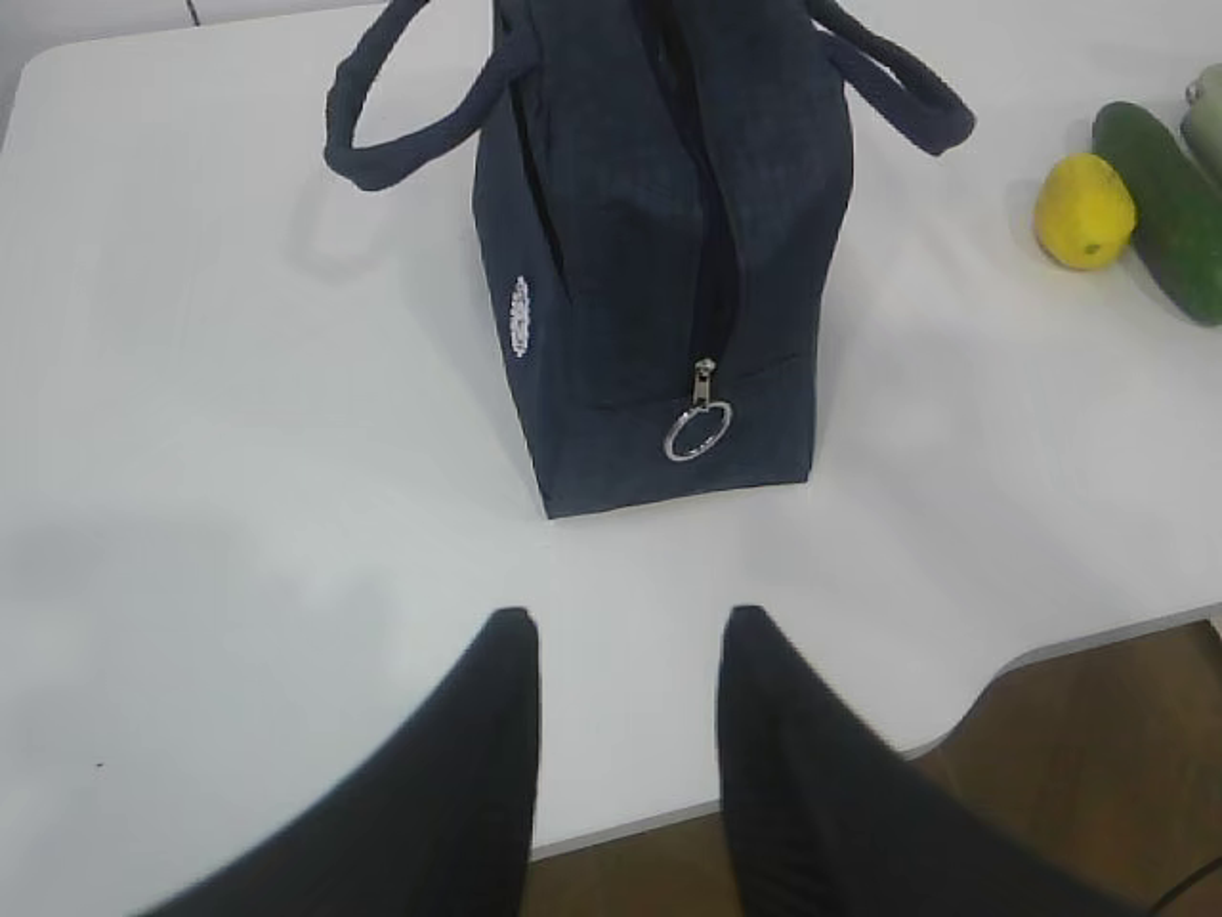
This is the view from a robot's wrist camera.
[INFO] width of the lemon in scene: 5.4 cm
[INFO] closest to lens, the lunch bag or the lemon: the lunch bag
